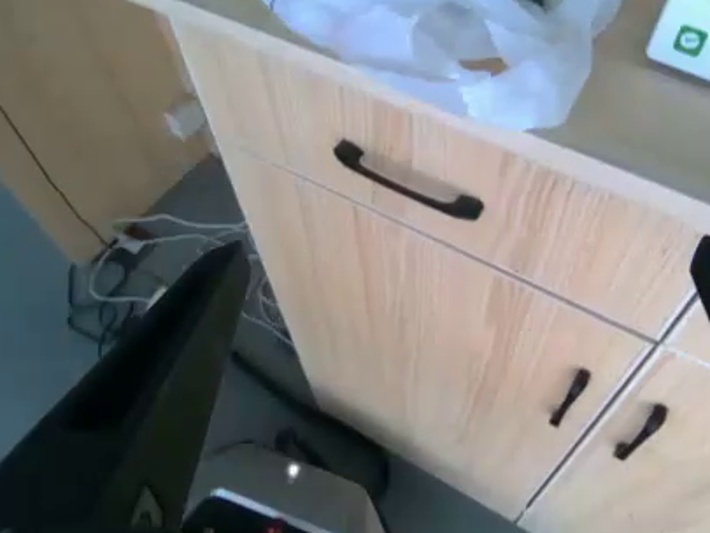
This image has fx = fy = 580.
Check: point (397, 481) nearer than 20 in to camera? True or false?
false
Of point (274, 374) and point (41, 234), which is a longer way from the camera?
point (41, 234)
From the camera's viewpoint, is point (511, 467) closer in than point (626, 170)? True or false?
false
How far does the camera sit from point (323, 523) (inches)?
about 34.7 in
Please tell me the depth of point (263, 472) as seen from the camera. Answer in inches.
about 38.1 in
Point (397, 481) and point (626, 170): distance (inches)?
about 37.6 in
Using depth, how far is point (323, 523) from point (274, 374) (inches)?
about 17.8 in
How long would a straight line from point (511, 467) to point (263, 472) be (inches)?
about 16.7 in
